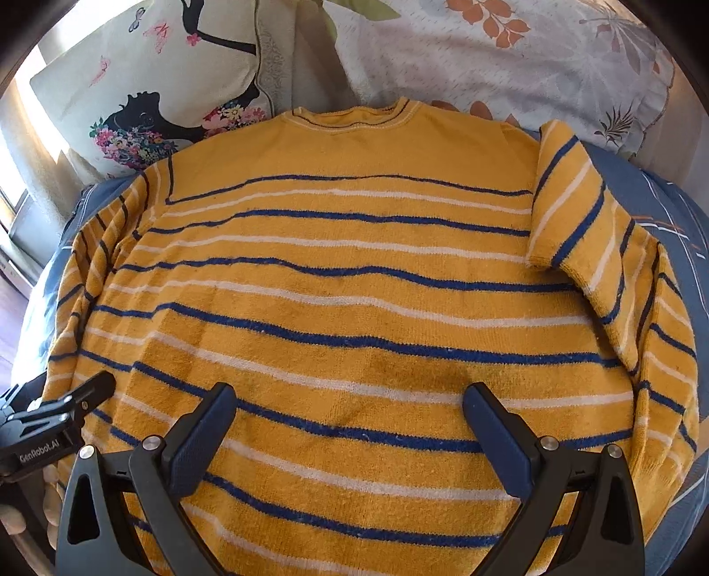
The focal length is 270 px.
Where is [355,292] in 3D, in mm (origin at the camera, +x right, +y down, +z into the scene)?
(4, -6, 136)

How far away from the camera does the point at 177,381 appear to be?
0.399 ft

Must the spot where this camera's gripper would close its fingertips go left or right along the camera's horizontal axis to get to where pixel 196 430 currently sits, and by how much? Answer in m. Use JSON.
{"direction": "left", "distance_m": 0.052}

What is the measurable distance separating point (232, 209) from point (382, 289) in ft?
0.429

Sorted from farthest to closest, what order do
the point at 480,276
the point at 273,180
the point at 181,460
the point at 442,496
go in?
the point at 273,180
the point at 480,276
the point at 442,496
the point at 181,460

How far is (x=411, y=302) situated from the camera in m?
0.129

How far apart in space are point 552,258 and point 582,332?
0.042 metres

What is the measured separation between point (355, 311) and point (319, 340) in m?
0.021

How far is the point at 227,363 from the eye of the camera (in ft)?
0.411

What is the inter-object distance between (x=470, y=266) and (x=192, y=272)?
0.552ft

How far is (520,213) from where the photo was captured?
14.5cm

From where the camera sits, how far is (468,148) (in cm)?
18.1

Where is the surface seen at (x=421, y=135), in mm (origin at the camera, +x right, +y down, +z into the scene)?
(62, -142, 194)

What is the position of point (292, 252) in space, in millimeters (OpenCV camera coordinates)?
(-32, -30, 153)

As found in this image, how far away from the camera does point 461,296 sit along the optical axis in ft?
0.416

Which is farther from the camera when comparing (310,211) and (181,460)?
(310,211)

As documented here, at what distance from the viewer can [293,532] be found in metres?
0.083

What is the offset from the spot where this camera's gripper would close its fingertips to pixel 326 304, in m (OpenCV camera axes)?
(-0.012, -0.037, 0.005)

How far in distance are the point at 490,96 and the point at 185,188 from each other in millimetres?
337

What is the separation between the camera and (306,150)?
20.3cm

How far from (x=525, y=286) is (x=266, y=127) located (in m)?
0.283

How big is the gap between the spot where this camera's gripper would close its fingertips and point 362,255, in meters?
0.065

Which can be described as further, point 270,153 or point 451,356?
point 270,153

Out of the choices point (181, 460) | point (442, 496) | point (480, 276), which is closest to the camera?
point (181, 460)

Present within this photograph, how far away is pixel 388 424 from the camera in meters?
0.104

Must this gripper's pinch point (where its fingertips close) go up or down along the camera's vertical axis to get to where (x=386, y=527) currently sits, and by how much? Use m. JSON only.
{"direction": "down", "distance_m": 0.052}

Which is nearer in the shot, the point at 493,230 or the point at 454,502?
the point at 454,502
